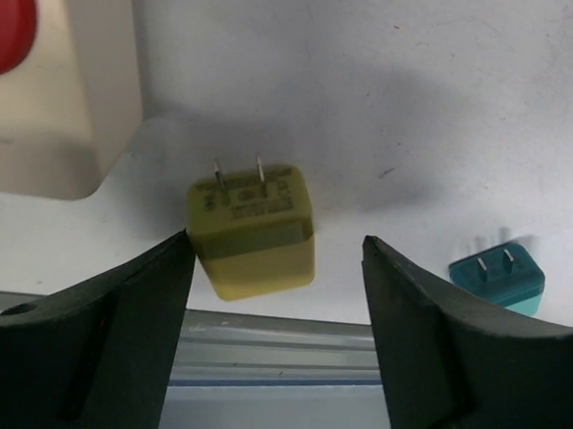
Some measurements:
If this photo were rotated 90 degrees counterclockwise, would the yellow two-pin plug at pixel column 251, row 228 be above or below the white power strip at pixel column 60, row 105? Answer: above
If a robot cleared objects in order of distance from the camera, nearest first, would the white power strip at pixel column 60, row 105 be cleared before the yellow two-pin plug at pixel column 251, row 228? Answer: yes
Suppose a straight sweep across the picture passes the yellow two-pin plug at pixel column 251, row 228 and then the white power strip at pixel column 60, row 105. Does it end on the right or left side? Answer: left
